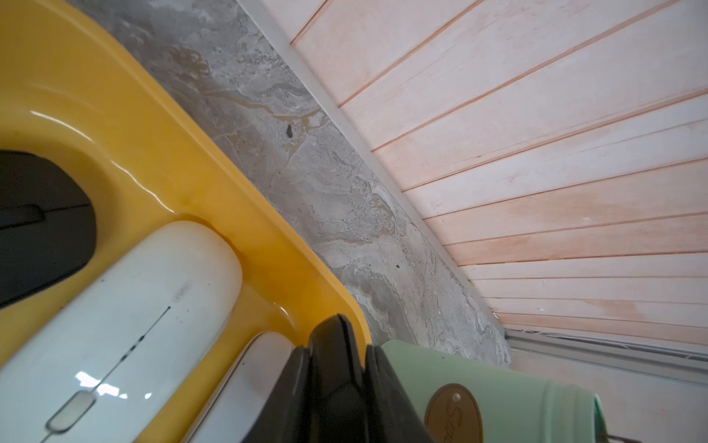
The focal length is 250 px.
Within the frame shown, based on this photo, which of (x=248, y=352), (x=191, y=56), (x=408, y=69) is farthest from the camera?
(x=408, y=69)

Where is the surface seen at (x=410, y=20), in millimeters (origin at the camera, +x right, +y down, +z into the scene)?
(61, -159, 214)

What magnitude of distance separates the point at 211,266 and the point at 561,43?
29.5 cm

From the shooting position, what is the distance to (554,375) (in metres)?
0.53

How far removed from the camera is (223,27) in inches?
7.69

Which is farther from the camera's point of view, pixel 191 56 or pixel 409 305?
pixel 409 305

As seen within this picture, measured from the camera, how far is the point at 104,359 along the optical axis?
101 millimetres

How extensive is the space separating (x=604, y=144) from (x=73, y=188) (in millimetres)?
405

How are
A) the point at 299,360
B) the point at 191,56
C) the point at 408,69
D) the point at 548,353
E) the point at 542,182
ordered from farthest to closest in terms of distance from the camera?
the point at 548,353
the point at 542,182
the point at 408,69
the point at 191,56
the point at 299,360

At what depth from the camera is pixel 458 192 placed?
0.33 metres

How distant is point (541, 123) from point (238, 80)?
0.933 feet

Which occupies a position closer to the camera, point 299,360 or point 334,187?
point 299,360

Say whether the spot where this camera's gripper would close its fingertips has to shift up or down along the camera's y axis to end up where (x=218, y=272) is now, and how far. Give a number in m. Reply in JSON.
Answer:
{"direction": "up", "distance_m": 0.023}

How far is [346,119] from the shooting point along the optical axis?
28.6 centimetres

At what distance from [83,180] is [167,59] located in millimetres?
93

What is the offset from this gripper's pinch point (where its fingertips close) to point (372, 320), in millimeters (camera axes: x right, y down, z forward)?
(34, 49, 163)

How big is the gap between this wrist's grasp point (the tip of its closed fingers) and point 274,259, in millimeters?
75

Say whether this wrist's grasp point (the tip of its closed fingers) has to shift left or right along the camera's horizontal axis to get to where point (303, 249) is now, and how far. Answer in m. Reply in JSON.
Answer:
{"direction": "left", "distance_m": 0.021}

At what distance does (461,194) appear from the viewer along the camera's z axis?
32.9 cm

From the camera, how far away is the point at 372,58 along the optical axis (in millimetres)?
246

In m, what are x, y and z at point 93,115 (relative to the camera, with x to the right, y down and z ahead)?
(-0.116, -0.045, 0.116)

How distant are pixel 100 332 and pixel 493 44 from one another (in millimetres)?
308

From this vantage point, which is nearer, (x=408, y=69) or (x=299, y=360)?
(x=299, y=360)

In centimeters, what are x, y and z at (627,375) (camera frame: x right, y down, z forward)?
(54.3, 27.5, 46.6)

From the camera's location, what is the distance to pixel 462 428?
17.0 centimetres

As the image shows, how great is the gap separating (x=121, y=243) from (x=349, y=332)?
12.4 cm

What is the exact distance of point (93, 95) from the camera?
0.11 m
